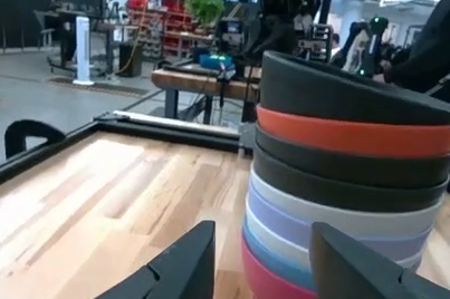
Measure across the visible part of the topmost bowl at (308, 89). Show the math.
True span ~ 11.9 cm
Edge pixels: (262, 78), (449, 124)
Apparent span = sqrt((449 - 262)**2 + (124 - 78)**2) = 193 px
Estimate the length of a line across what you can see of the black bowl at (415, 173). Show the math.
True span ~ 12.2 cm
Edge pixels: (262, 149), (449, 170)
Apparent span = sqrt((449 - 262)**2 + (170 - 149)**2) = 188 px
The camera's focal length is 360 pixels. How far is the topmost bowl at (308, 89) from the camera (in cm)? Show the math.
Distance = focal length * true span / apparent span = 360 * 11.9 / 193 = 22.2 cm
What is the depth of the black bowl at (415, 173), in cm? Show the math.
Distance = focal length * true span / apparent span = 360 * 12.2 / 188 = 23.4 cm
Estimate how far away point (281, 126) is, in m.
0.234
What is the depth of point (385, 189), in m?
0.220
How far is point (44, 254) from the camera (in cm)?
37.1
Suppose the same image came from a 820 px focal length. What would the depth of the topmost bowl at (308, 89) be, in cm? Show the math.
Distance = focal length * true span / apparent span = 820 * 11.9 / 193 = 50.6 cm
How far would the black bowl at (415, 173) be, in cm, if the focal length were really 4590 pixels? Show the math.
Distance = focal length * true span / apparent span = 4590 * 12.2 / 188 = 297.9 cm
